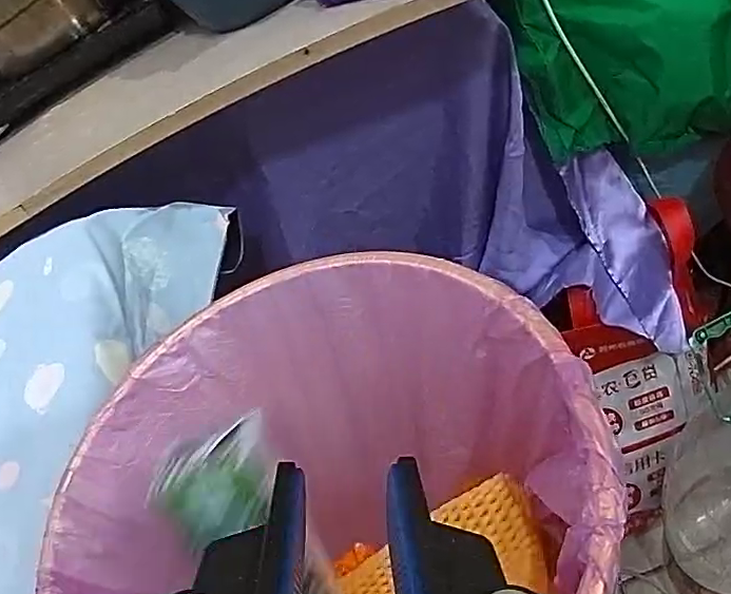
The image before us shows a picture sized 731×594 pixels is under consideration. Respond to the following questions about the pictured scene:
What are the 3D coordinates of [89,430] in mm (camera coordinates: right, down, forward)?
(-135, 65, 296)

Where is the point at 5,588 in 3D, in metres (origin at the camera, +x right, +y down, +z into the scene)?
(-0.191, 0.154, 0.284)

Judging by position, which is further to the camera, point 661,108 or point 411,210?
point 411,210

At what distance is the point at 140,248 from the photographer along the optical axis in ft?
1.697

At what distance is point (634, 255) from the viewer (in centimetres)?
66.2

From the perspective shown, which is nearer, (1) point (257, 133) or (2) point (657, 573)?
(1) point (257, 133)

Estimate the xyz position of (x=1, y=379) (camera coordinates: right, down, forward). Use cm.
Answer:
(-25.2, 5.5, 40.2)

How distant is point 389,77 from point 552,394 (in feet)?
1.450

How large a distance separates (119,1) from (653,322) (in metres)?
0.682

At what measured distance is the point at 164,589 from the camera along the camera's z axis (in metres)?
0.291

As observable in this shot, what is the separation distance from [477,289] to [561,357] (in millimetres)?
50

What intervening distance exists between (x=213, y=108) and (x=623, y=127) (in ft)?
1.366

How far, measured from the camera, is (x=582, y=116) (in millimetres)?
629

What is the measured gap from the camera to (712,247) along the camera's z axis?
79.7cm

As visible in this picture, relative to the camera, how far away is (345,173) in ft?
2.151

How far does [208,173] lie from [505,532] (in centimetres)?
46.9

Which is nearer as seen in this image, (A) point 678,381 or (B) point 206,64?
(B) point 206,64

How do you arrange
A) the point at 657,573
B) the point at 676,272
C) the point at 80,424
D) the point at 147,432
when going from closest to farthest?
the point at 147,432
the point at 80,424
the point at 676,272
the point at 657,573

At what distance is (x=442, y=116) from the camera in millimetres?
627

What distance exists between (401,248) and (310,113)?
0.190 meters

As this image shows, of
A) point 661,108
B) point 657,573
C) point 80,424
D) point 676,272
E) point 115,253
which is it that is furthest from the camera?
point 657,573

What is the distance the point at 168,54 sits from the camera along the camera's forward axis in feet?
1.963

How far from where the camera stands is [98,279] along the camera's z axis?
45.5cm
